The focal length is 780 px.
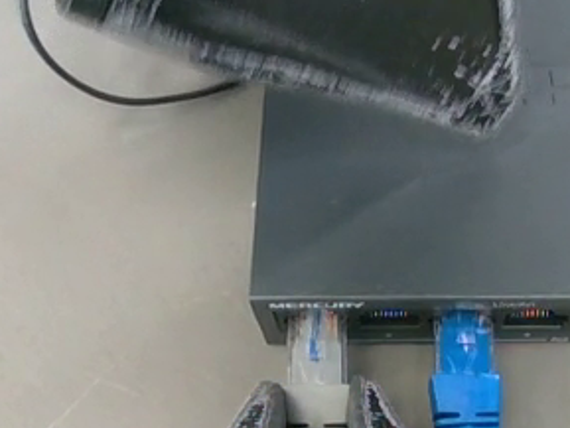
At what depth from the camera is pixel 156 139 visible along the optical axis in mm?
200

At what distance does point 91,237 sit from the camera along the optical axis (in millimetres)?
187

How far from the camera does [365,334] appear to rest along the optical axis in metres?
0.160

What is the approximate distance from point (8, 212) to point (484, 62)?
121 mm

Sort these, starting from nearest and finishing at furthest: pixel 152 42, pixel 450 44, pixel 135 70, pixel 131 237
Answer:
1. pixel 152 42
2. pixel 450 44
3. pixel 131 237
4. pixel 135 70

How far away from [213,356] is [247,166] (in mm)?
49

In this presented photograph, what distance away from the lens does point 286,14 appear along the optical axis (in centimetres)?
11.5

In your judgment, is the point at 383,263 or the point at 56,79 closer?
the point at 383,263

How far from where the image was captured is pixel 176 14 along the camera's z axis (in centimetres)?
10.8

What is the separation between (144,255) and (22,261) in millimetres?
29

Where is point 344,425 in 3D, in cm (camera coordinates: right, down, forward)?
(1.1, 3.9, 14.0)

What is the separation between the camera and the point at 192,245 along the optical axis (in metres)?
0.183

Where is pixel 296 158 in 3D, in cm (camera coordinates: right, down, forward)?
(0.3, -1.1, 16.0)

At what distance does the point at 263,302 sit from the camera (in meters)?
0.146

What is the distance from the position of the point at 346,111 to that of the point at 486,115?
0.110ft

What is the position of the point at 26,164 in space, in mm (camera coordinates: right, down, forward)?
(-64, -12, 200)

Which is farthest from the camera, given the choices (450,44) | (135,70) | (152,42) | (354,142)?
(135,70)

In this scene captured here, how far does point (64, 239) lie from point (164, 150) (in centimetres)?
3.3

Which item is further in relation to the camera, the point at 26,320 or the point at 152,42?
the point at 26,320

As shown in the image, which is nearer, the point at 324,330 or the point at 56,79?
the point at 324,330

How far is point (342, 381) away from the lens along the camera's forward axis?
14.4cm

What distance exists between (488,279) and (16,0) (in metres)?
0.159

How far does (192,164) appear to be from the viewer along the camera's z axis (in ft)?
0.638
